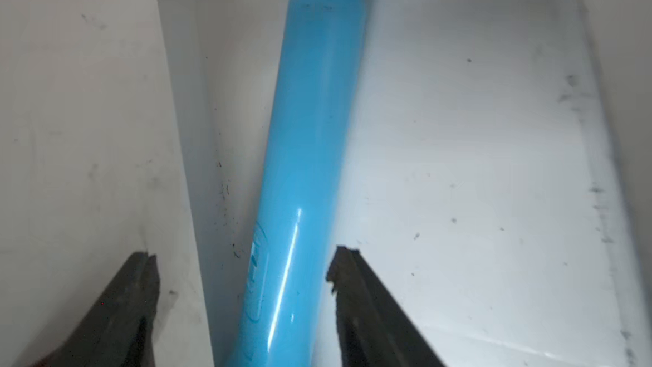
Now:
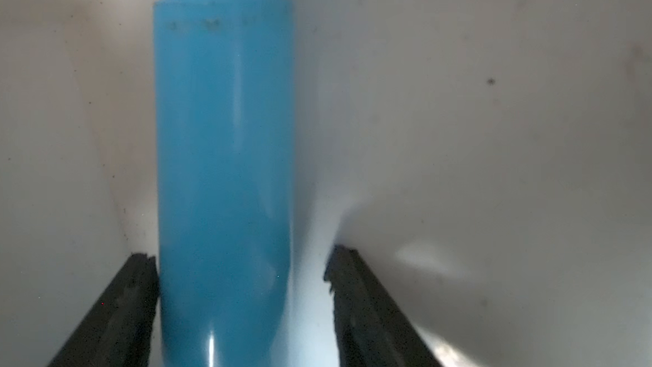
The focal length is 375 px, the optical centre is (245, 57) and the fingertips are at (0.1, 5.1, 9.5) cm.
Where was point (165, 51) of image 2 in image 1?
[294, 22]
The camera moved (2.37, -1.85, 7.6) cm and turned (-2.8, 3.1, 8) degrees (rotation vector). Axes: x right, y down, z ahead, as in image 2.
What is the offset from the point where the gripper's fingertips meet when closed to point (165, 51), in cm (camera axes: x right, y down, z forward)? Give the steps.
Same point in image 1: (294, 22)
Lens distortion: small
Without the rotation = (294, 22) rotated by (2.8, -3.1, -8) degrees = (267, -1)
Parallax in x = 267 - 165 = 102 px
Pixels from centre = 267 - 245 = 22 px
Depth = (focal length × move right - pixels from centre × move ahead) / parallax = (375 × 2.37 - 22 × 7.6) / 102 = (888.75 - 167.2) / 102 = 721.55 / 102 = 7.1 cm
Right of the camera = (x - centre x) × depth / focal length = (165 - 245) × 7.1 / 375 = -1.5 cm
Down from the camera = (y - centre y) × depth / focal length = (51 - 57) × 7.1 / 375 = -0.1 cm
From the fingertips = (right, down, depth) - fingertips = (-1.5, -0.1, 7.1) - (0.1, 5.1, 9.5) = (-1.6, -5.2, -2.4) cm
Would the fingertips close on that exact spot? no
